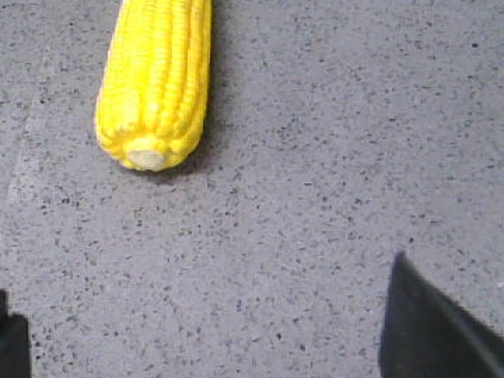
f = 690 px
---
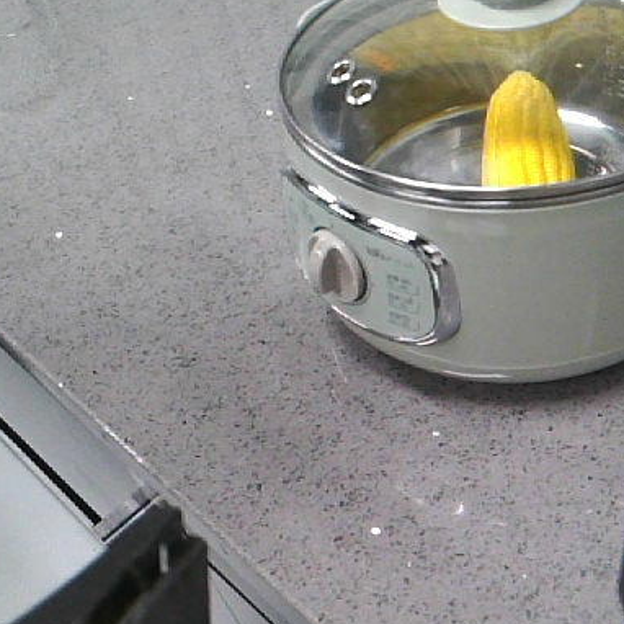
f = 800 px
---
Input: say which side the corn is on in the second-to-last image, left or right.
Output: Left.
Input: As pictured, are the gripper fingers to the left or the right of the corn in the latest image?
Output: Left.
